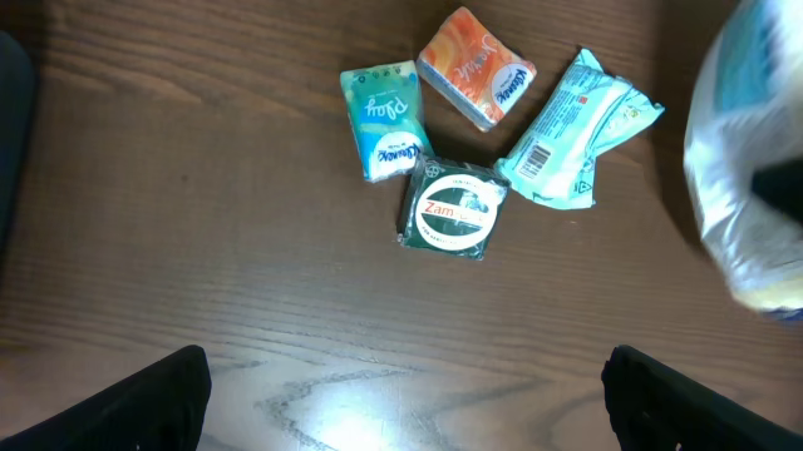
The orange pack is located 241 millimetres from the end effector's fingertips.
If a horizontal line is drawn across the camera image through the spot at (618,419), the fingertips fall above it.
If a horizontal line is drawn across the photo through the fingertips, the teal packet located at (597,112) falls above it.
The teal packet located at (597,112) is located 265 millimetres from the end effector's fingertips.
